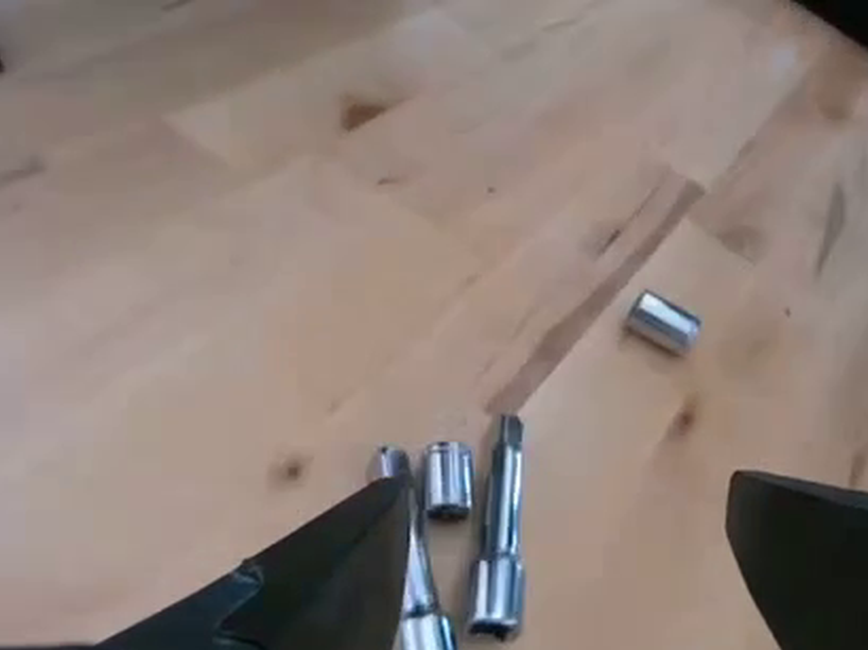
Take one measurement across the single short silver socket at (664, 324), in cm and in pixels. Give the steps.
Physical size ~ 2.8 cm
Edge pixels: (630, 307), (695, 340)
Apparent size = sqrt((695 - 630)**2 + (340 - 307)**2) = 73 px
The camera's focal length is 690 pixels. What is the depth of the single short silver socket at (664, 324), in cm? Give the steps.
Distance from the camera = focal length * physical size / apparent size = 690 * 2.8 / 73 = 26.5 cm
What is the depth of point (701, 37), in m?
0.456
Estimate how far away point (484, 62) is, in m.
0.352
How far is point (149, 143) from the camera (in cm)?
24.8
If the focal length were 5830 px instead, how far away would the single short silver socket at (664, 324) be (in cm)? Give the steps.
Distance from the camera = focal length * physical size / apparent size = 5830 * 2.8 / 73 = 223.6 cm
